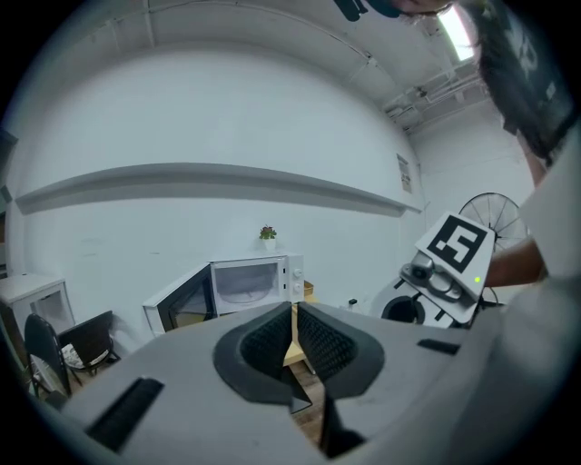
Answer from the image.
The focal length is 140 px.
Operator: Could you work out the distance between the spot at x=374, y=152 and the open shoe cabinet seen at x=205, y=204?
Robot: No open shoe cabinet in this image.
